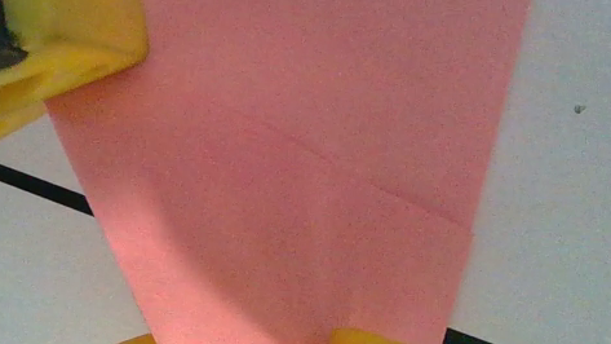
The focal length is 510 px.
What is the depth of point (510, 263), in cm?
10.8
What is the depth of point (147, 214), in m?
0.116
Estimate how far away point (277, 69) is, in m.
0.123
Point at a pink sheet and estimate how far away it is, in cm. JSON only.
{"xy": [280, 175], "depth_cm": 11.6}
